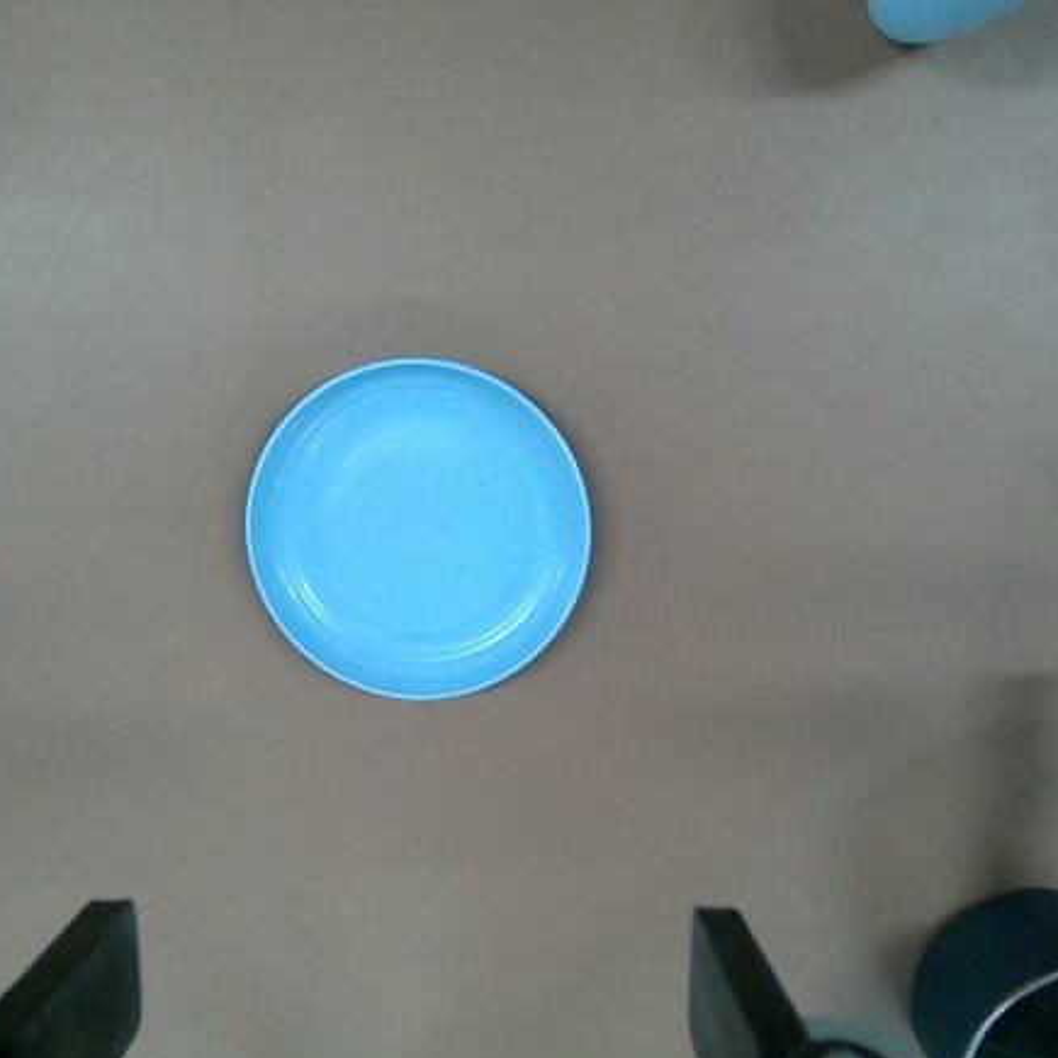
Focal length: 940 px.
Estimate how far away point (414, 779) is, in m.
0.608
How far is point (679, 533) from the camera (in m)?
0.567
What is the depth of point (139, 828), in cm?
62.0
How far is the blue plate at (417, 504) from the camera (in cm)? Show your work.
True size ~ 20.1 cm
Opposite edges: (246, 530), (589, 530)
Size in the image = 589 - 246 = 343 px
Distance from the camera = focal length * true size / size in the image = 940 * 20.1 / 343 = 55.1 cm
